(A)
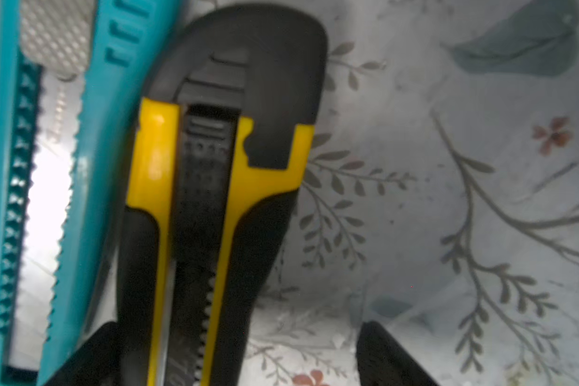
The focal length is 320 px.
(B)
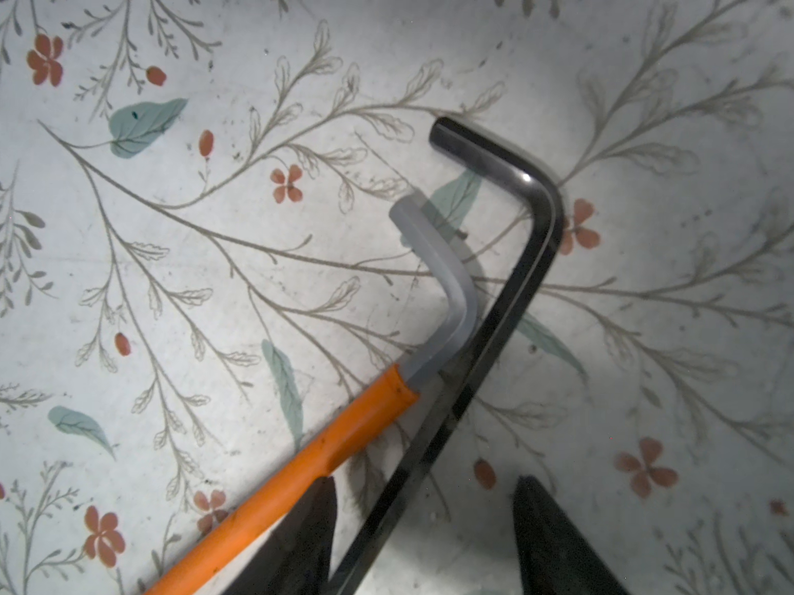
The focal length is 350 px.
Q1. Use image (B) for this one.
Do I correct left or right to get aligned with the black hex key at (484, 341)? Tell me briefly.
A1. The black hex key at (484, 341)? right.

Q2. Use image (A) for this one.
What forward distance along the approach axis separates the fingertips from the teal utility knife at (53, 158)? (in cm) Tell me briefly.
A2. 1.4 cm in the pointing direction.

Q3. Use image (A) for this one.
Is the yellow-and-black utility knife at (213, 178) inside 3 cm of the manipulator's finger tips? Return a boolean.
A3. false

